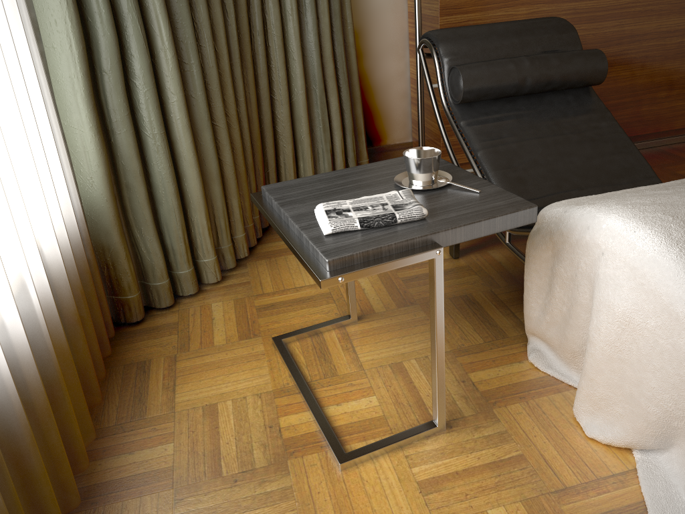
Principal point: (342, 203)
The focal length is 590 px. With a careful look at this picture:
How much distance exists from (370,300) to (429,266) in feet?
2.47

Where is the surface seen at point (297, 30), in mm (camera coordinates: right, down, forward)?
(-189, -727, 2479)

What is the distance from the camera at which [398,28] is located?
308 cm

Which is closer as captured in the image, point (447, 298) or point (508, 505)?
point (508, 505)

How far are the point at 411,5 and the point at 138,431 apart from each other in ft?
7.60

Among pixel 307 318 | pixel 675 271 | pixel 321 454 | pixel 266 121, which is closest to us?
pixel 675 271

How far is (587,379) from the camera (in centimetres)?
137

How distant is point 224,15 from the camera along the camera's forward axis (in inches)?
84.1

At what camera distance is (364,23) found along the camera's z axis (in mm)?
3029

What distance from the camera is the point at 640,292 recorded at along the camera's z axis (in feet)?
3.94

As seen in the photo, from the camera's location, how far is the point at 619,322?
1.25 metres

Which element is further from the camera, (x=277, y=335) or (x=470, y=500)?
(x=277, y=335)

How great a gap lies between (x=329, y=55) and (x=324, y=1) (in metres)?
0.23

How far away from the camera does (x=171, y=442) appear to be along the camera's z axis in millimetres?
1458

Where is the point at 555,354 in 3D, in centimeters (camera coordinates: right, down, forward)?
(57, 41, 159)

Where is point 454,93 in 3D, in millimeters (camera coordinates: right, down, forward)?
(386, -380, 2033)

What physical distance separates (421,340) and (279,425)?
1.65ft

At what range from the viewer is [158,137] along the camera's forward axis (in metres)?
1.88

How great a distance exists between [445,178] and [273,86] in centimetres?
124

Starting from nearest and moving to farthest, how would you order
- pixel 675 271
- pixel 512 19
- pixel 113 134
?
pixel 675 271, pixel 113 134, pixel 512 19

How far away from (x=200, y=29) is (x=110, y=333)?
1.03 m

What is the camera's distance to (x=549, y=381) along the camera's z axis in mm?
1554

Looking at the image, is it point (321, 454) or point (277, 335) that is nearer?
point (321, 454)
